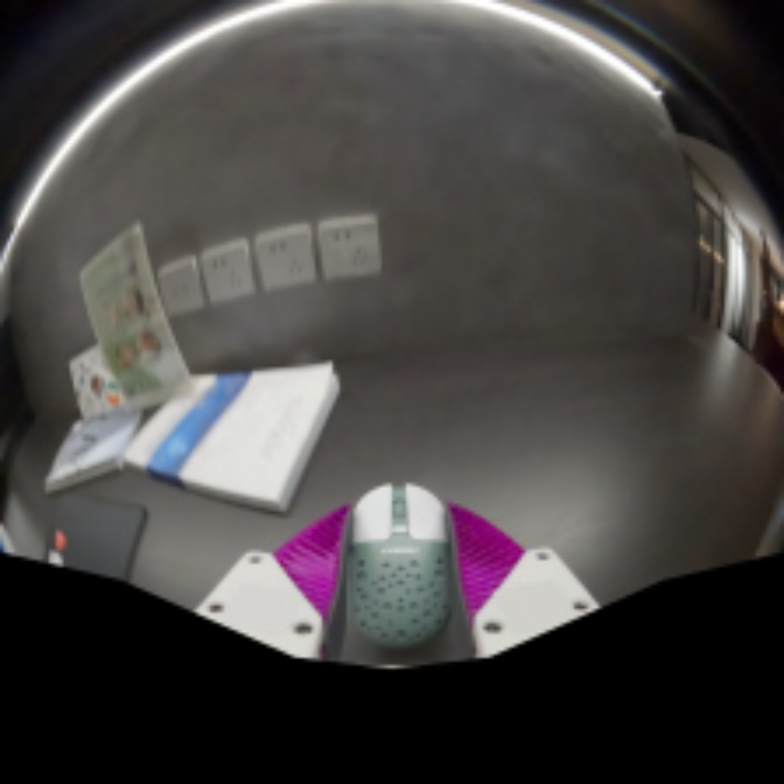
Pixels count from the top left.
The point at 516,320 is 4.6 centimetres above the table.
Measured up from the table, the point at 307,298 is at 11.7 centimetres.
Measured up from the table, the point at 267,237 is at 22.9 centimetres.
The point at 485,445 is 0.0 centimetres above the table.
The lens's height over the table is 24.1 centimetres.
